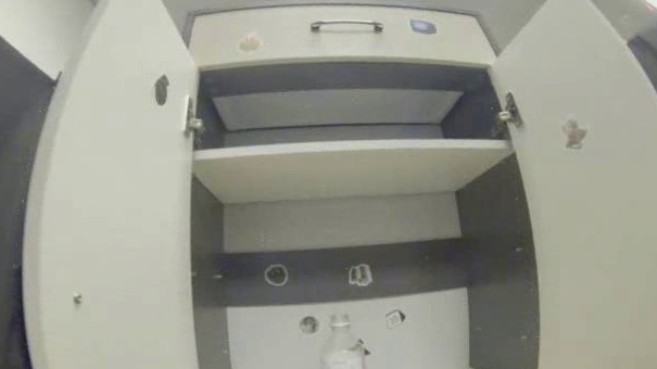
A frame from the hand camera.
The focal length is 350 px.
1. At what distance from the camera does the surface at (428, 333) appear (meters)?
0.644 m
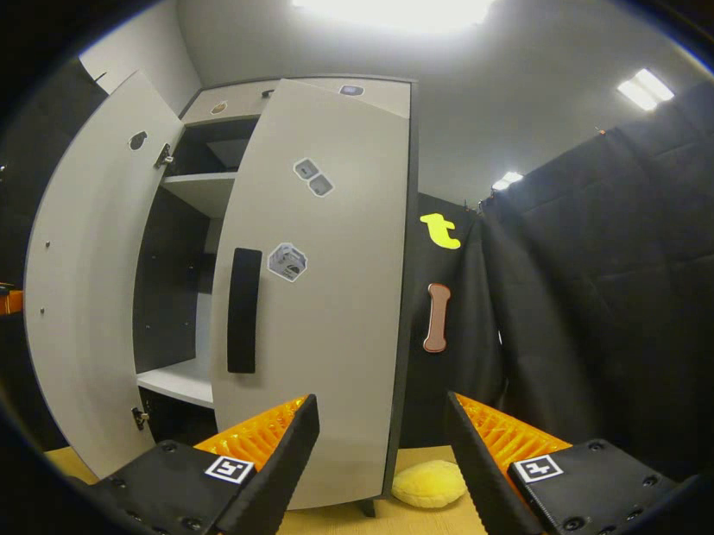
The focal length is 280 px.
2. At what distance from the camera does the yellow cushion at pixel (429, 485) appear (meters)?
0.413 m
